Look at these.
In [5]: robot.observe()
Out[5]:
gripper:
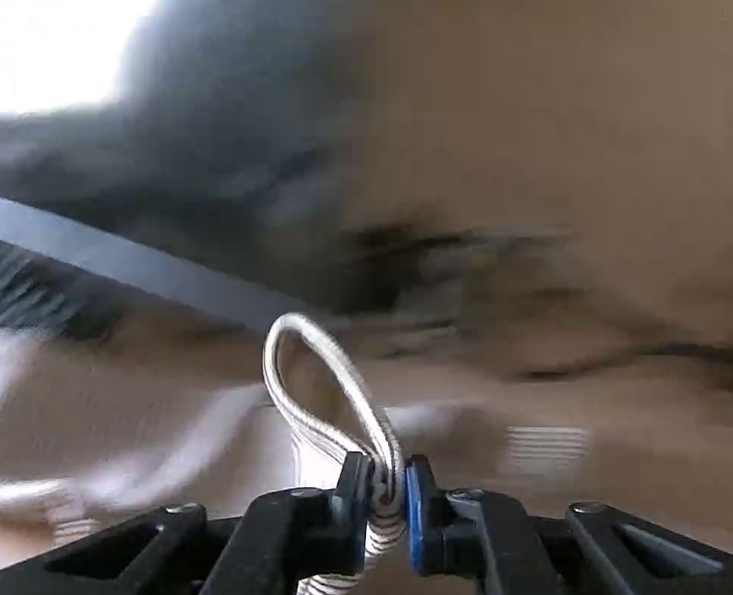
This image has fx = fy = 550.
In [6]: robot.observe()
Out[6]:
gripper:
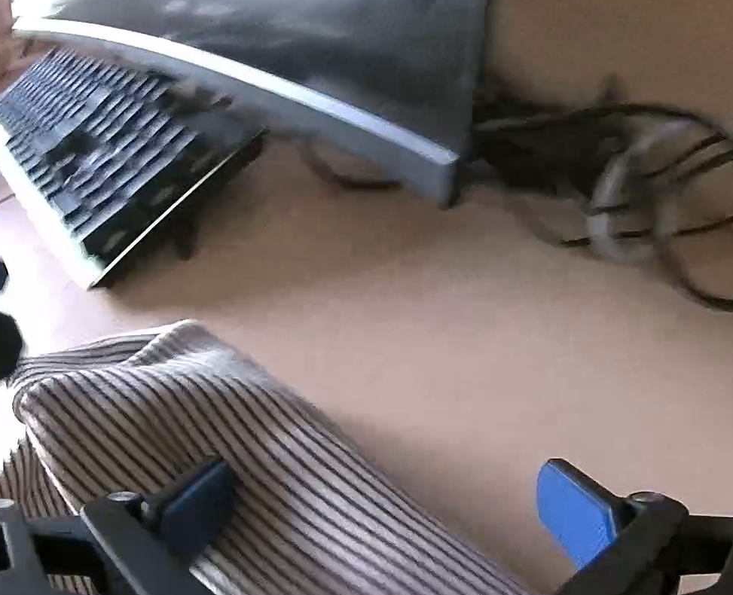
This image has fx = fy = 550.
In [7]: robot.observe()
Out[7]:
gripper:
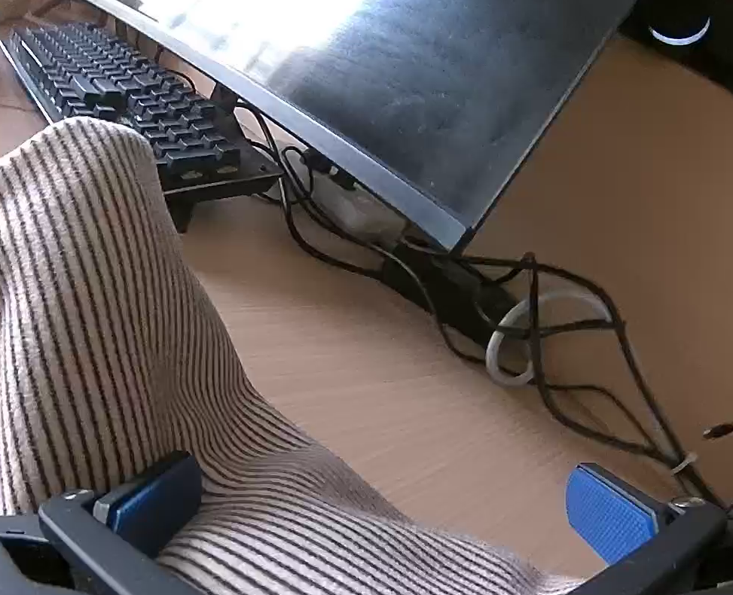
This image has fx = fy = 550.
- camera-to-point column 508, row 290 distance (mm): 436
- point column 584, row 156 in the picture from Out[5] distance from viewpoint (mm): 358
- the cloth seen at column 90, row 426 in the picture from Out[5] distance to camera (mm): 283
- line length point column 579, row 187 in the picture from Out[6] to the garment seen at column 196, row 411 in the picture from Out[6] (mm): 282
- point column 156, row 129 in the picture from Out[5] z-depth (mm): 253
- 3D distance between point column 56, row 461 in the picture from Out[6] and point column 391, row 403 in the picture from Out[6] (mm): 140
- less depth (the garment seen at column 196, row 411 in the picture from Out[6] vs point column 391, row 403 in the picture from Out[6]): garment seen at column 196, row 411 in the picture from Out[6]
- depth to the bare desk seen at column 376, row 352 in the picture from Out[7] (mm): 352
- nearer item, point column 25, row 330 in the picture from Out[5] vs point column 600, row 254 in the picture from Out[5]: point column 25, row 330 in the picture from Out[5]
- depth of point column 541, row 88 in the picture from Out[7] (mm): 267
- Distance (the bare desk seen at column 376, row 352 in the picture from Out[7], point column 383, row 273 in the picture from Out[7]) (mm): 122
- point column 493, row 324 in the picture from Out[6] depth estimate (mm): 276
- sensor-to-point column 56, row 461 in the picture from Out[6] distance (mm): 134
